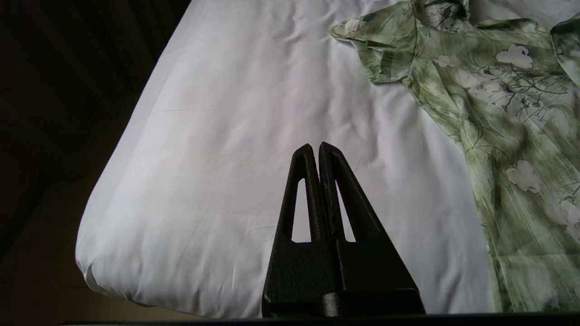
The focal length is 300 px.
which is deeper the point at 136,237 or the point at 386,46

the point at 386,46

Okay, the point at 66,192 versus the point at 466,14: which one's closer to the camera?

the point at 466,14

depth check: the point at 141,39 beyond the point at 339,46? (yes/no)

yes

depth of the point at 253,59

45.2 cm

